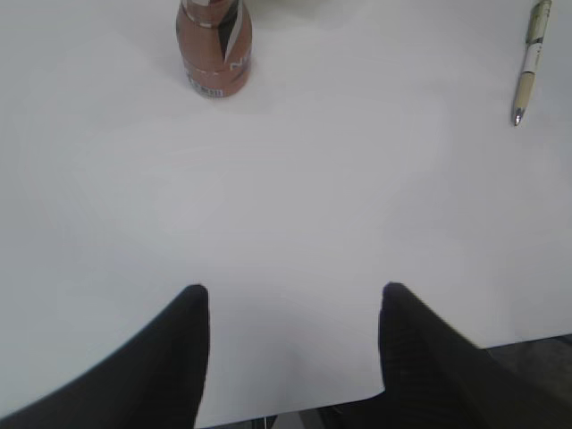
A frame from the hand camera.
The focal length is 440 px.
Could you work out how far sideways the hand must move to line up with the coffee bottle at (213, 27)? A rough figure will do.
Measured sideways from the fingers, the position of the coffee bottle at (213, 27) is 53 mm to the left.
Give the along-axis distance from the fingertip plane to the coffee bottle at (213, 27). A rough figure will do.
For the fingertips to be even with the coffee bottle at (213, 27), the arm must advance 218 mm.
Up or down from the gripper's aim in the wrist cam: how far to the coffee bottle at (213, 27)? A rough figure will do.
The gripper-frame vertical offset from the gripper line to the coffee bottle at (213, 27) comes out to 74 mm up.
